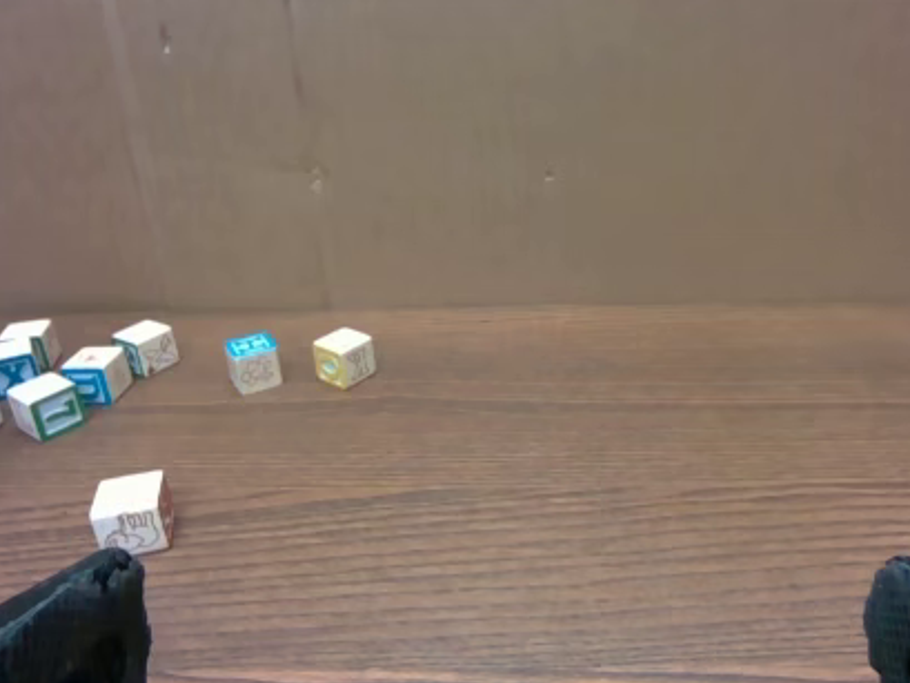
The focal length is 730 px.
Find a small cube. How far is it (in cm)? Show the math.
Position in the image: (343, 354)
Opposite edges: (337, 329), (351, 385)
Size in the image = √((351 − 337)² + (385 − 329)²) = 58 px
Physical size ≈ 4.1 cm
Depth = focal length × physical size ÷ size in the image = 730 × 4.1 ÷ 58 = 51.6 cm
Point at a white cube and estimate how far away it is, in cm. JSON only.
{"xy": [145, 339], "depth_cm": 52.3}
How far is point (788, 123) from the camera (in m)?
0.575
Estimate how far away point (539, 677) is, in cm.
29.3
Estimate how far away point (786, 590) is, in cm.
33.3
